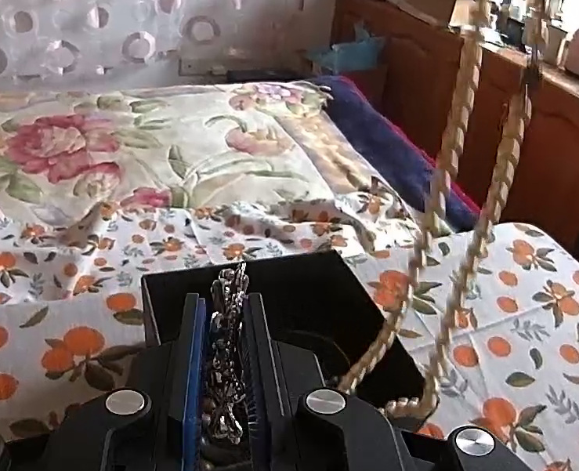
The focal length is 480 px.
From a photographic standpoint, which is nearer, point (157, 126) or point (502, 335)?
point (502, 335)

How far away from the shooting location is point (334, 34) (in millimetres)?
2211

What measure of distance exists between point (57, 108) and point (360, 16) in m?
1.454

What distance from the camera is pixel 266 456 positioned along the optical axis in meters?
0.078

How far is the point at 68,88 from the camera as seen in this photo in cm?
184.7

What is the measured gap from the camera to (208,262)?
0.745 metres

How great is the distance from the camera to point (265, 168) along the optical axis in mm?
1040

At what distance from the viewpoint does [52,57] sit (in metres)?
1.735

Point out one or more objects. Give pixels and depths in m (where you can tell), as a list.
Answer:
- floral blanket [85,148]: 0.997 m
- pearl necklace [456,124]
- black jewelry box [288,291]: 0.312 m
- orange-print cloth [577,360]: 0.340 m

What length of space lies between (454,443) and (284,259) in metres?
0.233

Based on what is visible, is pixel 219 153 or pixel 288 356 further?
pixel 219 153

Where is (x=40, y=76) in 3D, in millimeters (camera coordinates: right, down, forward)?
(-1043, -663, 1757)

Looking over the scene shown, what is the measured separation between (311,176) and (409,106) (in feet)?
3.361

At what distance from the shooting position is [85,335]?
0.964 feet

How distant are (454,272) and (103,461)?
1.280ft

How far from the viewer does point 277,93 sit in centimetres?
139.5

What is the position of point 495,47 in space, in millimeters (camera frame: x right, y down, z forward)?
(768, -653, 1542)

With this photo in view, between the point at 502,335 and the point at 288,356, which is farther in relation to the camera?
the point at 502,335
